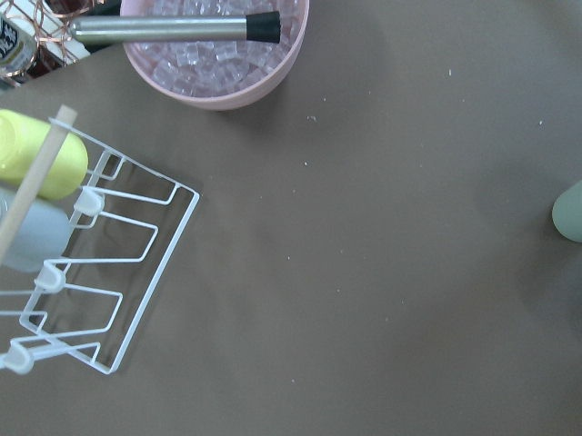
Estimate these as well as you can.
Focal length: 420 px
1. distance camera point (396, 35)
~0.500 metres.
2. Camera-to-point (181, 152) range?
~0.513 metres.
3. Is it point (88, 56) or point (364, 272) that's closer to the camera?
Point (364, 272).
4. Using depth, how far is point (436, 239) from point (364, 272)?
~0.087 metres.
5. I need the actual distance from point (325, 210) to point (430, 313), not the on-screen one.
~0.160 metres.
